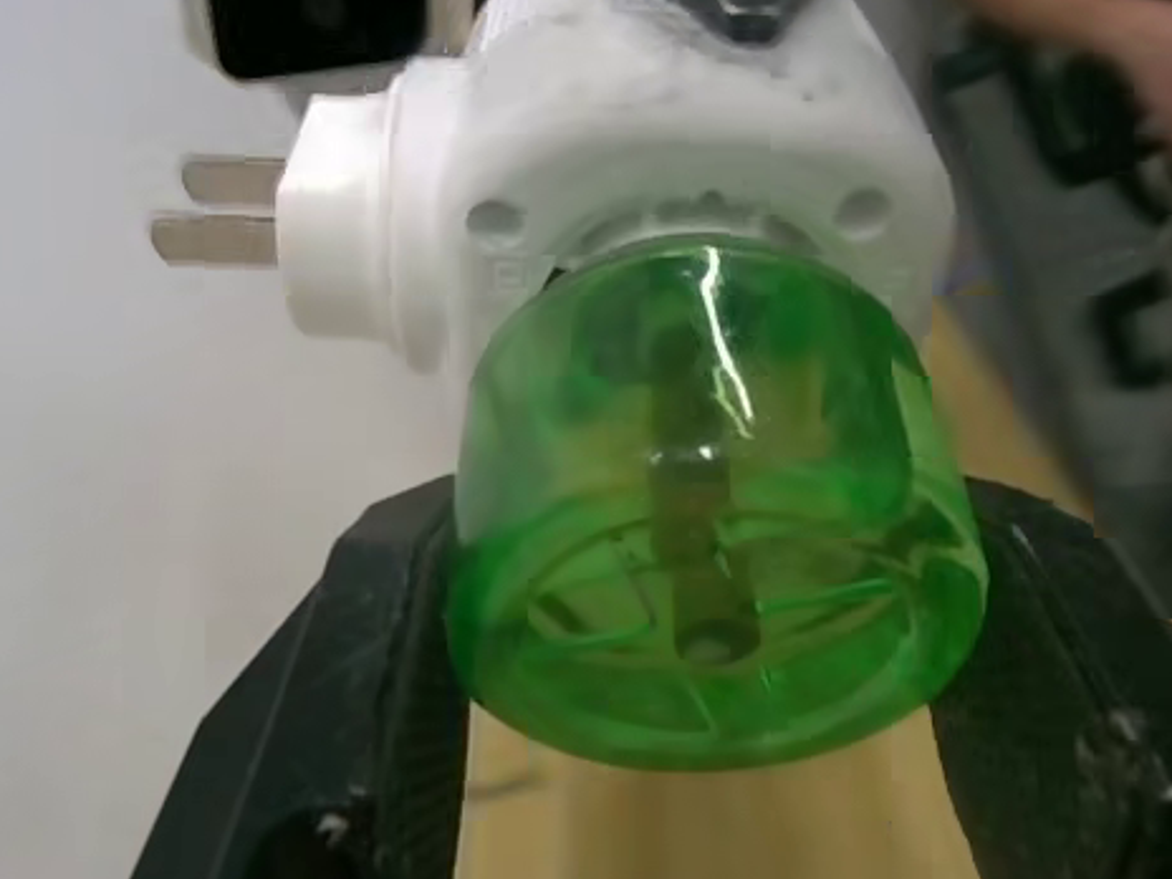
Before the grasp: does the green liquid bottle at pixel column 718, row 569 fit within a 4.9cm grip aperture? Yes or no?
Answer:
Yes.
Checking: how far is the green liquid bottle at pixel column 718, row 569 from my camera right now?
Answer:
2.8in.
